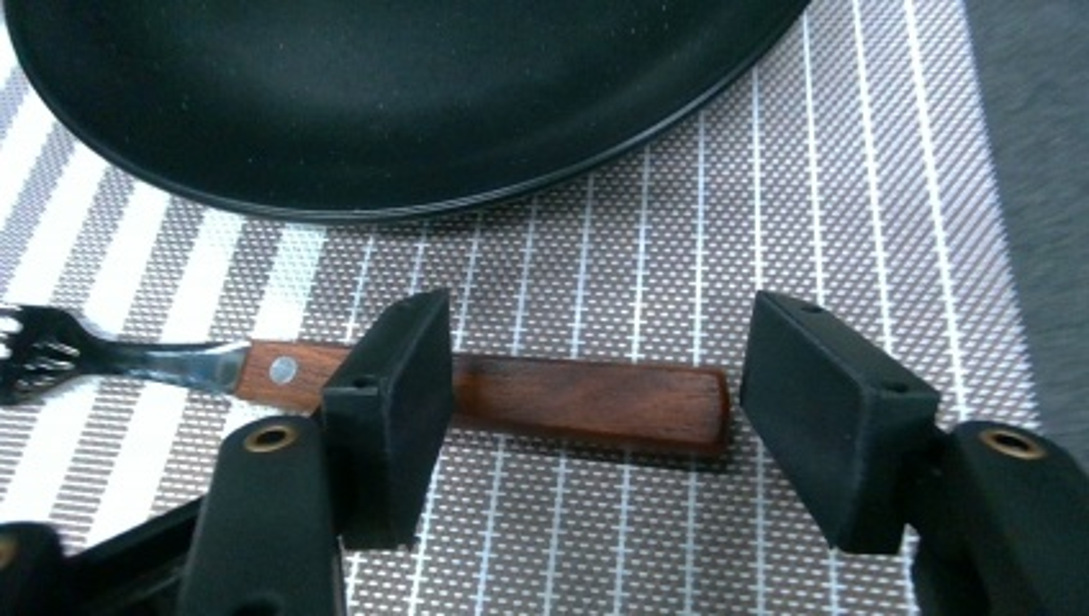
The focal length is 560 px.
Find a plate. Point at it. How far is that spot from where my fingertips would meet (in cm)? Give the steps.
Where the fingertips would meet: pixel (587, 350), depth: about 11.2 cm
Plate: pixel (386, 88), depth: about 13.7 cm
Ahead = object depth - fingertip depth = 13.7 - 11.2 = 2.5 cm
Right of the fingertips: about -4.7 cm
Down from the fingertips: about -6.3 cm
Total distance = sqrt(ahead^2 + right^2 + down^2) = sqrt(2.5^2 + (-4.7)^2 + (-6.3)^2) = 8.2 cm
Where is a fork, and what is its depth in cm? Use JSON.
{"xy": [566, 401], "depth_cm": 10.5}
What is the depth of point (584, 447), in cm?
11.2
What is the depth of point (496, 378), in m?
0.108
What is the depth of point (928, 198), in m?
0.123
